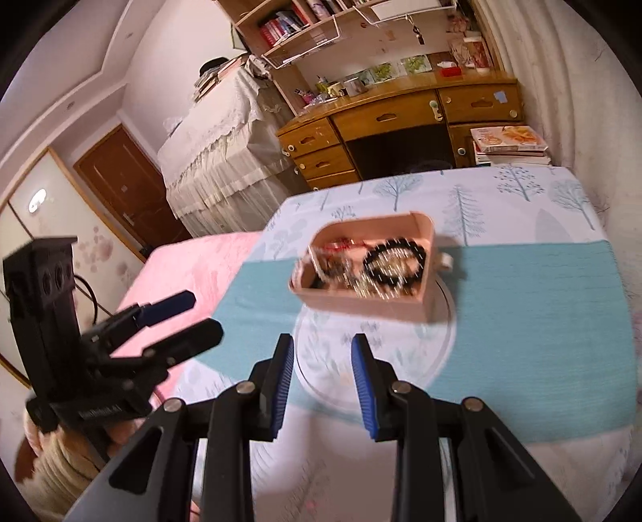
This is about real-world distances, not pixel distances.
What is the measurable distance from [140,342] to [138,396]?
3.586 ft

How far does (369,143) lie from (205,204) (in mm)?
1329

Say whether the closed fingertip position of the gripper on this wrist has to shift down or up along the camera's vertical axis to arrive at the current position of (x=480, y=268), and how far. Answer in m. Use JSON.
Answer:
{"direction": "up", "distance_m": 0.047}

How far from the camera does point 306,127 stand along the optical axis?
1041mm

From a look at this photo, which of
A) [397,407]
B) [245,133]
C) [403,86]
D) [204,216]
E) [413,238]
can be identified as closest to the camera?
[397,407]

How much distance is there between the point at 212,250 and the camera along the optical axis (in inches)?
38.96

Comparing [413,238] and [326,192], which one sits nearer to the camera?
[413,238]

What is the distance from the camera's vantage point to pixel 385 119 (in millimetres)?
866

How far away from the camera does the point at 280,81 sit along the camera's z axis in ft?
3.573

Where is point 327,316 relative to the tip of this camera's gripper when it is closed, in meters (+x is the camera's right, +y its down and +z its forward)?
(0.006, 0.016, 0.189)

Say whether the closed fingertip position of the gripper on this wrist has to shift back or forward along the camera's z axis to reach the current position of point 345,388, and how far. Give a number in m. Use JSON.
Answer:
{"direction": "forward", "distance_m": 0.114}

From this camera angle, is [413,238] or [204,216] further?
[204,216]

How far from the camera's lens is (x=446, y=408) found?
7.0 centimetres

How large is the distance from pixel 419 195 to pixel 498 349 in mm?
287

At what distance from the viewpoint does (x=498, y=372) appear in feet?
0.566

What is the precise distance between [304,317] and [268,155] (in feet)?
3.994

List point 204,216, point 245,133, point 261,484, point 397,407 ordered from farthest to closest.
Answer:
point 204,216 > point 245,133 > point 261,484 > point 397,407

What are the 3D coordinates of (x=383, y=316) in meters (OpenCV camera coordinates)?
(0.070, 0.045, 0.269)

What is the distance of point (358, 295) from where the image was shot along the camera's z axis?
257 millimetres

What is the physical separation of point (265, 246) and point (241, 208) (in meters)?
1.247

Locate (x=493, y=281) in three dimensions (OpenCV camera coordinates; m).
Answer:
(0.195, 0.005, 0.229)

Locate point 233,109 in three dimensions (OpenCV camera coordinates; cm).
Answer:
(-52.3, -98.4, 113.4)

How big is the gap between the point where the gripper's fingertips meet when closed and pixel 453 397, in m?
0.152

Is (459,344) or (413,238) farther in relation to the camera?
(413,238)

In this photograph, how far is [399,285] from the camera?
0.868 feet

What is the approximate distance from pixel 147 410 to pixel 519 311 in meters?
0.315

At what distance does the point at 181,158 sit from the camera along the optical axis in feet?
5.356
